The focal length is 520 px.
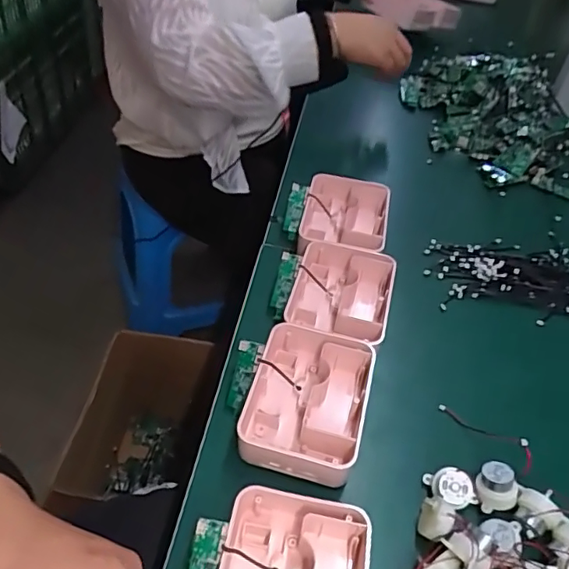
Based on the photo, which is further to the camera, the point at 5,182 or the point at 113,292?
the point at 113,292

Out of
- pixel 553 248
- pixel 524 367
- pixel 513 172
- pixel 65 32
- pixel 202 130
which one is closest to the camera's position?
pixel 524 367

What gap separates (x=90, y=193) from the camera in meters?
1.683

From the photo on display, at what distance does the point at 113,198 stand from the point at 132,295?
0.570m

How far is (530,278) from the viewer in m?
0.604

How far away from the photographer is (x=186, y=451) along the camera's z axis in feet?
3.780

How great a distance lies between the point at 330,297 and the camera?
562mm

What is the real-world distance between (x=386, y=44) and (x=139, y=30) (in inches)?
14.09

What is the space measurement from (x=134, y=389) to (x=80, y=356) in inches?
23.29

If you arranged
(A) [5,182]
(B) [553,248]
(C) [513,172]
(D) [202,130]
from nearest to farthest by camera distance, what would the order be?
1. (B) [553,248]
2. (C) [513,172]
3. (D) [202,130]
4. (A) [5,182]

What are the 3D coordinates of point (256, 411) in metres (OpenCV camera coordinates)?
(-0.025, 0.112, 0.459)

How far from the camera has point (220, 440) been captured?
45.3 cm

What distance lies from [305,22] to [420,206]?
12.09 inches

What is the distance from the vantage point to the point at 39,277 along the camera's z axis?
1712 mm

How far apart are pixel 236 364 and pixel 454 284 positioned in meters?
0.276

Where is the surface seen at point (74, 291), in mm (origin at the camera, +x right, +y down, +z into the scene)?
(-690, 22, 1717)

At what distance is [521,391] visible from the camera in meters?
0.546

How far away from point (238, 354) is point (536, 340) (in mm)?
328

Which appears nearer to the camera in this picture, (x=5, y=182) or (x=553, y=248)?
(x=553, y=248)

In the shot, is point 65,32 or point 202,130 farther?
point 65,32

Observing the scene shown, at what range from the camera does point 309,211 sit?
638 mm

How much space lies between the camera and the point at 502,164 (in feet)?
2.491

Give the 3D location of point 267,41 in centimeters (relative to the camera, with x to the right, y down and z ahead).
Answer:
(-2.3, -32.7, 70.5)
